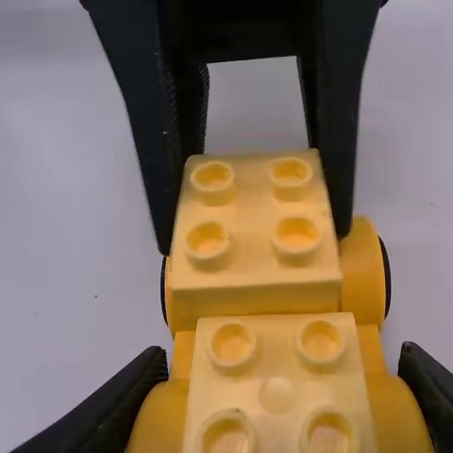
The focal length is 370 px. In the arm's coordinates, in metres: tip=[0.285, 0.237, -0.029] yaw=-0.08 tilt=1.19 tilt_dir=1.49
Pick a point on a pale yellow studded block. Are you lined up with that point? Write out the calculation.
Pale yellow studded block: pixel (263, 222)
Going straight down, the gripper lands at: (281, 366)
Offset right in the picture ≈ -0.003 m
Offset up in the picture ≈ 0.018 m
Picture right, in the arm's axes = (cos(yaw), sin(yaw)) = (cos(-0.08), sin(-0.08)) = (0.997, -0.080)
Picture up, in the arm's axes = (-sin(yaw), cos(yaw)) = (0.080, 0.997)
Move = offset right * picture right + offset up * picture up = -0.003 * (0.997, -0.080) + 0.018 * (0.080, 0.997) = (-0.002, 0.018) m
Target = tip + move = (0.285, 0.237) + (-0.002, 0.018) = (0.283, 0.255) m
Length of the move = sqrt((-0.002)^2 + 0.018^2) = 0.018 m
Lined up (within 0.02 m)? 0.018 < 0.02, so yes
